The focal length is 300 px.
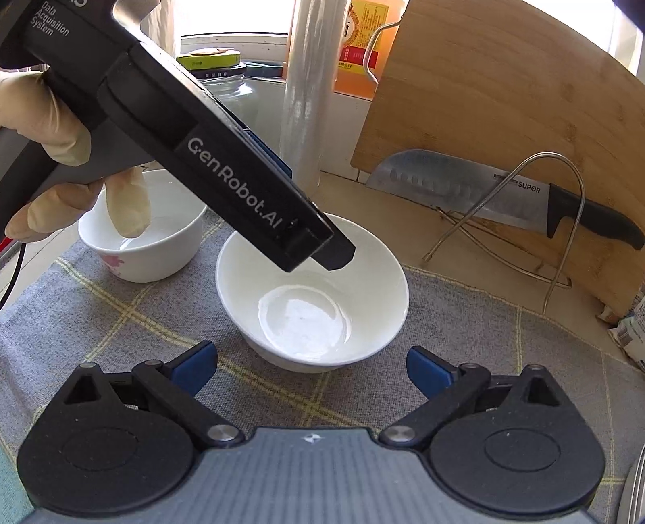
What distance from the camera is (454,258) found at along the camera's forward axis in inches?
10.99

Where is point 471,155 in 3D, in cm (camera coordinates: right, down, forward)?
(14.0, -10.6, 22.3)

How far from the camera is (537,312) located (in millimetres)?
244

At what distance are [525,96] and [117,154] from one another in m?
0.31

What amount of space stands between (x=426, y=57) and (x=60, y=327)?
38.5 cm

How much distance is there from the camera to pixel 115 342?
0.561 ft

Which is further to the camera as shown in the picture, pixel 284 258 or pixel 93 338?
pixel 93 338

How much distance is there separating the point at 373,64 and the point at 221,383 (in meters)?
0.33

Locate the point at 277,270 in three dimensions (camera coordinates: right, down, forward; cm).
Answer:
(-2.4, -0.4, 20.8)

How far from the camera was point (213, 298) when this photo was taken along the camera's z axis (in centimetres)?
20.8

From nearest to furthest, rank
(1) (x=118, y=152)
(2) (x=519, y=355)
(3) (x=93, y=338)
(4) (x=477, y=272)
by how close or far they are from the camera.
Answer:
(1) (x=118, y=152) < (3) (x=93, y=338) < (2) (x=519, y=355) < (4) (x=477, y=272)

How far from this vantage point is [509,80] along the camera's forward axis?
7.19 inches

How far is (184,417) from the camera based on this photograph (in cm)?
6.0

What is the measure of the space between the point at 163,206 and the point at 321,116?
17.0 cm

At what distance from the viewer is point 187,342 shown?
0.18 metres

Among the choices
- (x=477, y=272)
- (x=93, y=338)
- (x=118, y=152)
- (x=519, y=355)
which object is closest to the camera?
(x=118, y=152)

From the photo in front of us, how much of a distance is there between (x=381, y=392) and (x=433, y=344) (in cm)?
5.8

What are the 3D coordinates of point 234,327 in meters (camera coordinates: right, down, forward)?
(-0.051, 0.034, 0.194)

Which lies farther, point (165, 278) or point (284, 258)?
point (165, 278)

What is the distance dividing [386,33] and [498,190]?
198 mm

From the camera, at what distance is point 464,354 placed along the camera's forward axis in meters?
0.20

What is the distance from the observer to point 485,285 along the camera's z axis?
259 mm

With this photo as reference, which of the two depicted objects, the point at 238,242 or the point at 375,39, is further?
the point at 375,39
